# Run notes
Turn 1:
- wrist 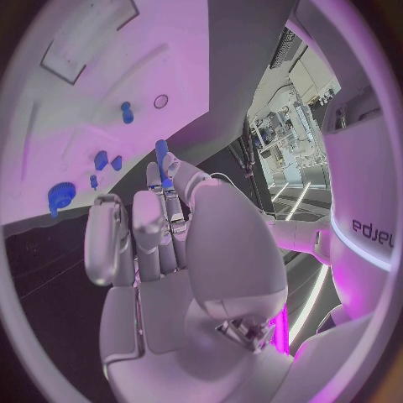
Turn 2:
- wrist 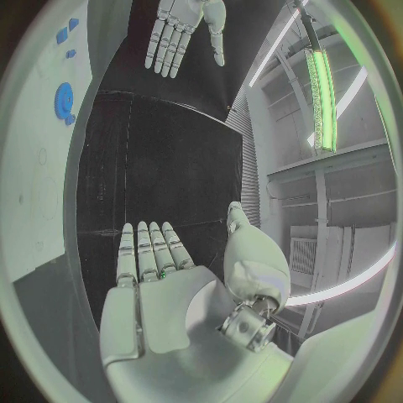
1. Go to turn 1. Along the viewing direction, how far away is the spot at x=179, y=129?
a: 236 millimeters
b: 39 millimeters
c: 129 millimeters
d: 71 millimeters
a
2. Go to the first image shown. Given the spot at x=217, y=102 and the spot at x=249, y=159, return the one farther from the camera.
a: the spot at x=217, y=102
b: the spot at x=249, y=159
b
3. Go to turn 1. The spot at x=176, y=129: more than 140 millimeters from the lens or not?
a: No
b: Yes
b
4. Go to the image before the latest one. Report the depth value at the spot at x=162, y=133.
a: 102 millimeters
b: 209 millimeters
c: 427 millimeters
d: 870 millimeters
b
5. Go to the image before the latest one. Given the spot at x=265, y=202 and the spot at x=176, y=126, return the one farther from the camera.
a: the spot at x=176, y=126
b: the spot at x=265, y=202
b
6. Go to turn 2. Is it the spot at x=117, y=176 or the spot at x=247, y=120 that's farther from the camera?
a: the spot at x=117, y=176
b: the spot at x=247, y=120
b
